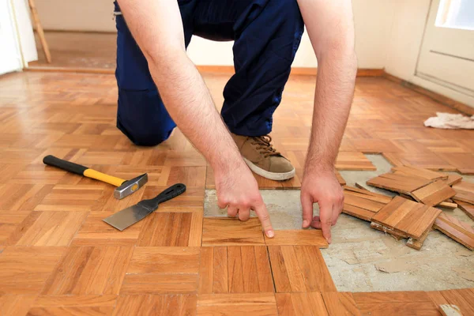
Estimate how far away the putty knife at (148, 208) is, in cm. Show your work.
Edge pixels: (109, 225), (186, 186)
Actual span across the view ≈ 22.8 cm
Span in pixels = √((186 - 109)² + (225 - 186)²) = 86 px
Focal length ≈ 360 px
Depth = focal length × actual span / span in pixels = 360 × 22.8 / 86 = 95.4 cm
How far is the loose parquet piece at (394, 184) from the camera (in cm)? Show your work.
Edge pixels: (366, 183), (431, 180)
Actual span across the view ≈ 20.6 cm
Span in pixels = √((431 - 366)² + (183 - 180)²) = 65 px
Depth = focal length × actual span / span in pixels = 360 × 20.6 / 65 = 114.1 cm
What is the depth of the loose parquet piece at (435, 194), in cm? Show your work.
Edge pixels: (417, 201), (450, 186)
Actual span across the view ≈ 10.8 cm
Span in pixels = √((450 - 417)² + (201 - 186)²) = 36 px
Depth = focal length × actual span / span in pixels = 360 × 10.8 / 36 = 108.0 cm
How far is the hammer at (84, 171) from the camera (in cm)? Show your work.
Edge pixels: (42, 161), (147, 182)
Actual span across the view ≈ 33.4 cm
Span in pixels = √((147 - 42)² + (182 - 161)²) = 107 px
Depth = focal length × actual span / span in pixels = 360 × 33.4 / 107 = 112.4 cm
